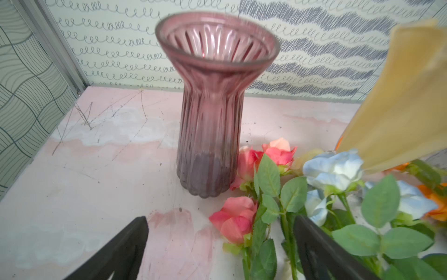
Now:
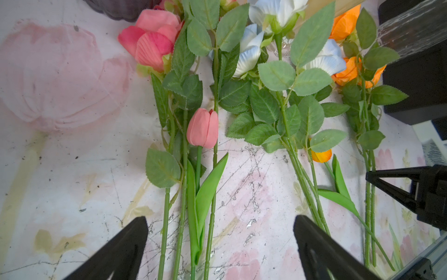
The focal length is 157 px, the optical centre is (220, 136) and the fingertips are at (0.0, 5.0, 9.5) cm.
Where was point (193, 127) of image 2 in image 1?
out of view
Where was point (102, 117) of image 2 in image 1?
out of view
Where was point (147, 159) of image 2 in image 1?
out of view
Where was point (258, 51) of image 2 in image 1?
[325, 211]
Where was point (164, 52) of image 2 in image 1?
[244, 230]
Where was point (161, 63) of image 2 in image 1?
[241, 238]
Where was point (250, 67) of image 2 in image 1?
[320, 224]
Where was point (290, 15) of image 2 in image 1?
[348, 183]
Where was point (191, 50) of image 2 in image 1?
[264, 221]
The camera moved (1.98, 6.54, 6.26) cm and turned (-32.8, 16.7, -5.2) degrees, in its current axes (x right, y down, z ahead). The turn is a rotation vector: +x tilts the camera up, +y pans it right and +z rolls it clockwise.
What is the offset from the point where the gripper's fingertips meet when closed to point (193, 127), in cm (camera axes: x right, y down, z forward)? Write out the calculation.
In image 1: out of view, so can't triangulate
Depth: about 17.4 cm
Right of the camera = (x - centre x) * depth / focal length = (193 - 220) * 17.4 / 157 = -3.0 cm
Down from the camera = (y - centre y) * depth / focal length = (127 - 136) * 17.4 / 157 = -1.0 cm
From the fingertips = (right, down, depth) - fingertips = (-3.0, -1.0, 17.4) - (0.0, 5.0, 9.5) = (-3.0, -6.0, 7.9) cm
Is that point where the fingertips would close? no
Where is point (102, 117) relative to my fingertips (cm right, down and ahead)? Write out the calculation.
In image 1: out of view, so can't triangulate
Depth: about 17.0 cm
Right of the camera: about -12.8 cm
Down from the camera: about -1.9 cm
From the fingertips = (right, down, depth) - fingertips = (-12.8, -1.9, 17.0) - (0.0, 5.0, 9.5) = (-12.8, -6.9, 7.5) cm
Is that point where the fingertips would close? no
